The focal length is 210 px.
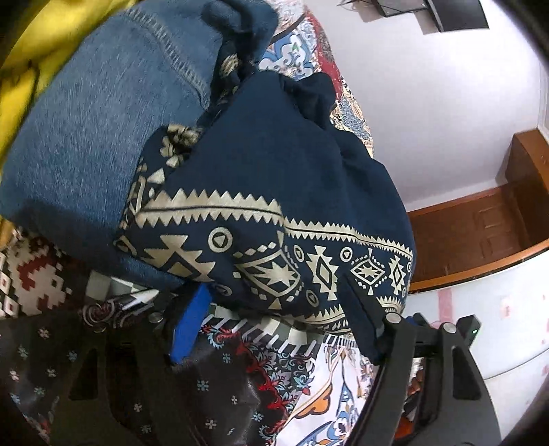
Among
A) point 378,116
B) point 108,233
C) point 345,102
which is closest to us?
point 108,233

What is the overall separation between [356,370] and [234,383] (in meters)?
0.158

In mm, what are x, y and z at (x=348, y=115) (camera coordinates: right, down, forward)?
(178, -259, 442)

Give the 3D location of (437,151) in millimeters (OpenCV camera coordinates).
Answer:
(1352, -584, 1279)

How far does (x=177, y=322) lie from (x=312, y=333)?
0.341ft

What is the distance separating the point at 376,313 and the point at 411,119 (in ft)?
5.210

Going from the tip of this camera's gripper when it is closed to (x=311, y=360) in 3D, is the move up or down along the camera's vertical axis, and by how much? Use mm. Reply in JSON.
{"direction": "down", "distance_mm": 60}

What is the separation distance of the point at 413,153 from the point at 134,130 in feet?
6.056

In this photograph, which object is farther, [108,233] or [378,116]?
[378,116]

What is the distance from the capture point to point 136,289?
82 millimetres

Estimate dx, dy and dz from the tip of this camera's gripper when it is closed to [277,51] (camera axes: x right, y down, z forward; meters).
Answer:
(0.004, -0.280, 0.100)

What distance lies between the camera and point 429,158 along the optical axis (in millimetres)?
1370

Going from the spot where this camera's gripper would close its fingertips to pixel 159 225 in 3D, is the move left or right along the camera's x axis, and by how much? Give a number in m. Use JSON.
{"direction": "left", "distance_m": 0.047}

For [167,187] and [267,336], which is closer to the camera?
[167,187]

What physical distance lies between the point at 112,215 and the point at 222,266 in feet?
0.185

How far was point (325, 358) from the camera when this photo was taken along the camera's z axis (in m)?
0.138

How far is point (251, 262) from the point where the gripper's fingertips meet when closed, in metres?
0.042

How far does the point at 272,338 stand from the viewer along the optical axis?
11.2cm

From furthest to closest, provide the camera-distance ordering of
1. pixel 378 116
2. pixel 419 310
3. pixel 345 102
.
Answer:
pixel 378 116
pixel 419 310
pixel 345 102

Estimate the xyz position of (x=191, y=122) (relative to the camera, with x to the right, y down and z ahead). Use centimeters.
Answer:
(-5.9, -7.0, 12.9)

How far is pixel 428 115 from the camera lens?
1.046 metres

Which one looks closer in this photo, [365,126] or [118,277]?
[118,277]

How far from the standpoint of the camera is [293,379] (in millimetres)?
102

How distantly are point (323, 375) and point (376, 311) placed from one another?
9.5 centimetres

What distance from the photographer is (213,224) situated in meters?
0.086

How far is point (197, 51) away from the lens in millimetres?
122

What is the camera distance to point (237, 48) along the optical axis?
6.15 inches
